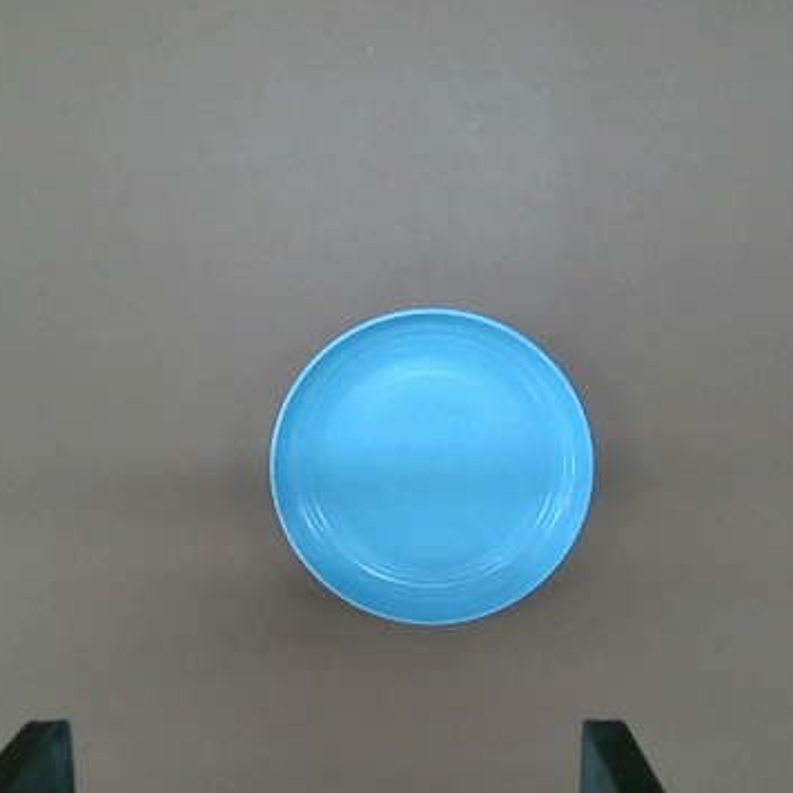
In the gripper frame, the vertical correction needed to align with the blue plate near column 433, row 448 is 0.6 cm up.
Aligning the TCP with the blue plate requires a shift to the right.
The forward distance from the fingertips along the tool axis to the blue plate is 38.2 cm.
